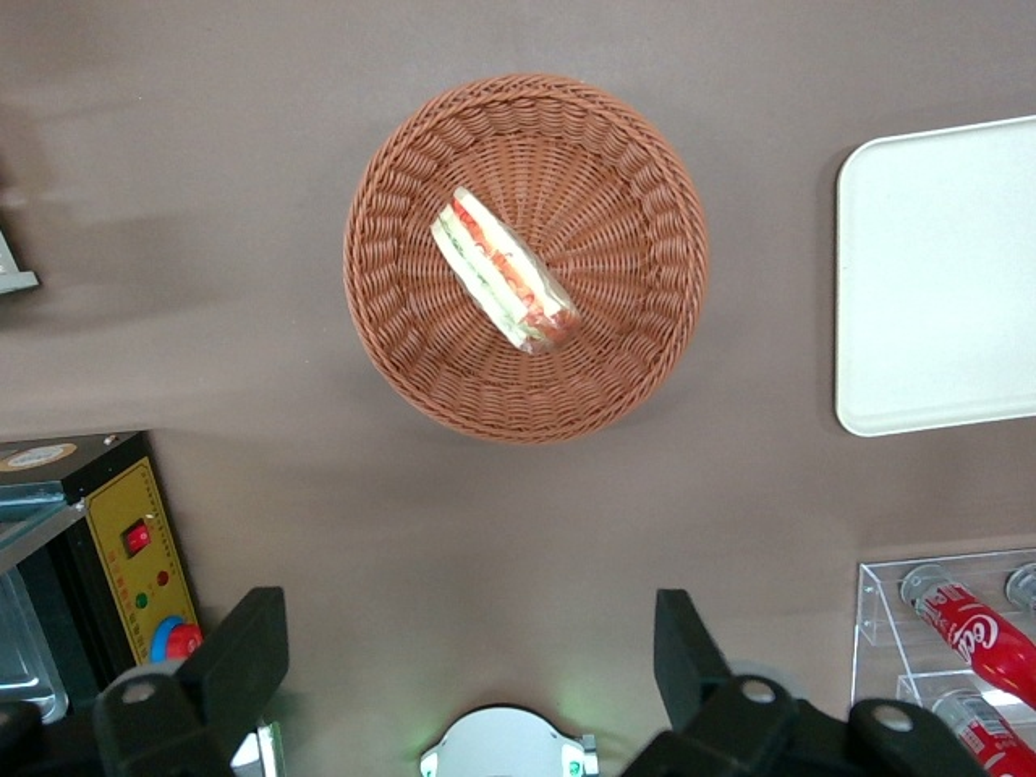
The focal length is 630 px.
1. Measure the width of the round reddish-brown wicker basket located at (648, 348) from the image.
about 11.4 in
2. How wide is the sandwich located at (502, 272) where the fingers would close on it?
about 2.1 in
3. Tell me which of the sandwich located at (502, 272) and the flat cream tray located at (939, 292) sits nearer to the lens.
the sandwich
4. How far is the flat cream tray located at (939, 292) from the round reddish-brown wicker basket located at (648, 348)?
about 10.7 in
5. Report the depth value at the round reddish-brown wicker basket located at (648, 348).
about 21.2 in
